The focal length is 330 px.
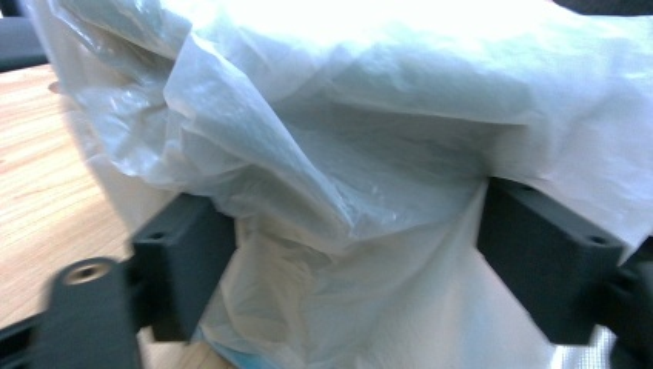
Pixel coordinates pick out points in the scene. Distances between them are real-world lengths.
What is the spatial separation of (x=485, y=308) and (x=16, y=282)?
28.3 centimetres

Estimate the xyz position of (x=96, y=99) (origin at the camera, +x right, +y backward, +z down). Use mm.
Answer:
(-64, -92, -24)

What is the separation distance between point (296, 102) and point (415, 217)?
0.138ft

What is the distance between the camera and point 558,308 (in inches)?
2.67

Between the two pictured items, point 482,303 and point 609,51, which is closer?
point 609,51

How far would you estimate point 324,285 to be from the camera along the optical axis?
0.099 m

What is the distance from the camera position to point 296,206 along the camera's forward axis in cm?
8.6

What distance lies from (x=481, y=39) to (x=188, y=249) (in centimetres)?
7.9

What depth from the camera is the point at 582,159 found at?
3.26 inches

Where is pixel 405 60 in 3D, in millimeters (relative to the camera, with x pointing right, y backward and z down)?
(17, -71, -26)

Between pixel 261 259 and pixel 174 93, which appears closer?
pixel 174 93

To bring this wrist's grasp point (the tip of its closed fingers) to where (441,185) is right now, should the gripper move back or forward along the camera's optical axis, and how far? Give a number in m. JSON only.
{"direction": "back", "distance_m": 0.025}

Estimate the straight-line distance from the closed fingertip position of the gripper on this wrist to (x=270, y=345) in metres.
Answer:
0.071

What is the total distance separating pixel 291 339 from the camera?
0.402 feet

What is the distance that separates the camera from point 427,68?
0.071m

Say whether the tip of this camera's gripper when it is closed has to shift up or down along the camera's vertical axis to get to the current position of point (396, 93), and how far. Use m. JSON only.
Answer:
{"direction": "up", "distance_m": 0.026}

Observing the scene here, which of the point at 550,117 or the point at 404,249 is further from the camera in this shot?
the point at 404,249

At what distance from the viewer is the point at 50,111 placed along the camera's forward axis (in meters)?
0.383

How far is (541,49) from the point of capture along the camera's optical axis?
7.3cm

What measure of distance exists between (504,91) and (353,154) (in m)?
0.036

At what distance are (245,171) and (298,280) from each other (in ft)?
0.128

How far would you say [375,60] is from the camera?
7.1 centimetres

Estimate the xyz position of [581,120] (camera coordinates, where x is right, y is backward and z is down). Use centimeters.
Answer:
(6.0, -7.8, -1.5)

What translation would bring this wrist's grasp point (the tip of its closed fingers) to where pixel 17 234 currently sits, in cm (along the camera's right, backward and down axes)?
(-24.2, -13.6, 3.1)

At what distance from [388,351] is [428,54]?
96 millimetres
